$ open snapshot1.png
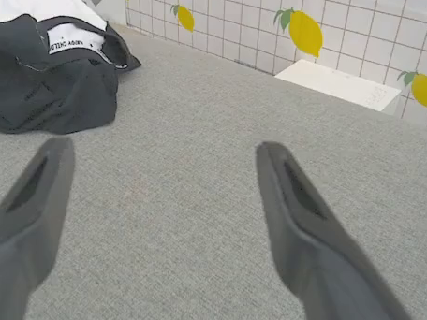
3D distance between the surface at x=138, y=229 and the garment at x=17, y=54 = 18 centimetres
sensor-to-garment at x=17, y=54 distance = 35 centimetres
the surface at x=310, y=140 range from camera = 40 centimetres
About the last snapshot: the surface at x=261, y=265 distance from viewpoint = 29 centimetres
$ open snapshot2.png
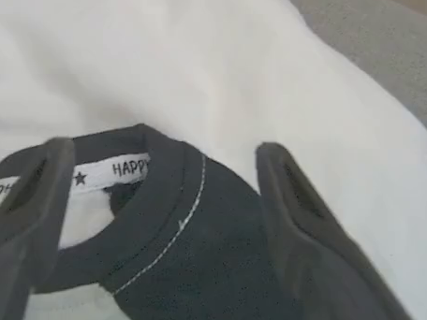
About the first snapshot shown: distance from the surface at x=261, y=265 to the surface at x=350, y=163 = 13 centimetres
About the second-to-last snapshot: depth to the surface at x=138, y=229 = 31 centimetres
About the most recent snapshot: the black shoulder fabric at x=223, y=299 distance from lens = 17 centimetres
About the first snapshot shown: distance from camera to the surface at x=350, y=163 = 38 centimetres
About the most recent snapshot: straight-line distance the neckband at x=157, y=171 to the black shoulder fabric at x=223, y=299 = 5 centimetres
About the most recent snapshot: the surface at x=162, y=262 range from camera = 16 centimetres
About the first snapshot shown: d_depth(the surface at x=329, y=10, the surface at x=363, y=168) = 57 centimetres
